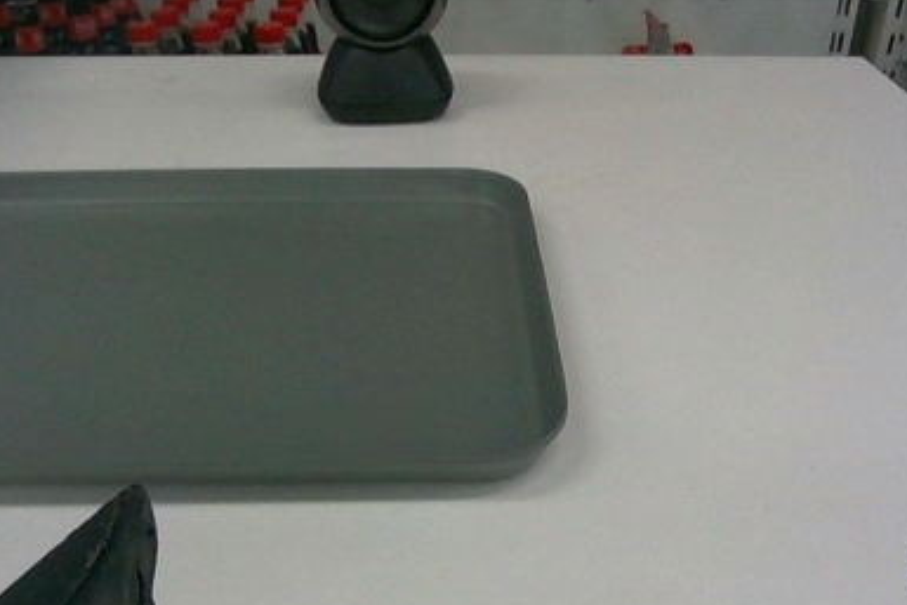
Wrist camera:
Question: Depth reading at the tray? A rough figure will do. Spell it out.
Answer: forty-three centimetres

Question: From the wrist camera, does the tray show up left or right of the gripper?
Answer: left

